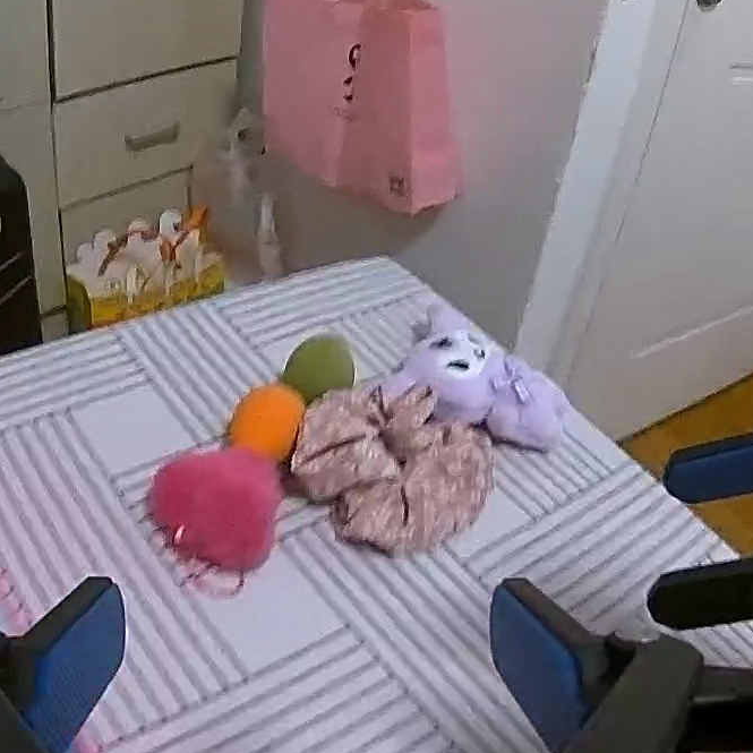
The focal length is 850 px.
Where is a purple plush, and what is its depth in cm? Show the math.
Location: (480, 385)
Edge pixels: (412, 350), (564, 412)
Size in pixels = sqrt((564 - 412)**2 + (412 - 350)**2) = 164 px
Physical size ~ 9.4 cm
Distance = focal length * physical size / size in pixels = 850 * 9.4 / 164 = 48.7 cm
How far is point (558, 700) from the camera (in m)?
0.110
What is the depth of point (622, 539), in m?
0.422
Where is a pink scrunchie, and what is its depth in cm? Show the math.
Location: (404, 477)
Edge pixels: (388, 399), (395, 553)
Size in pixels = sqrt((395 - 388)**2 + (553 - 399)**2) = 154 px
Physical size ~ 7.8 cm
Distance = focal length * physical size / size in pixels = 850 * 7.8 / 154 = 43.1 cm
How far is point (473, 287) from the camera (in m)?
1.069
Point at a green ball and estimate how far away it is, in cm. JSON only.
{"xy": [317, 369], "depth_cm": 45.4}
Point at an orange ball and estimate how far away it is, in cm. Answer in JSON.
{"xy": [266, 420], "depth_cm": 41.9}
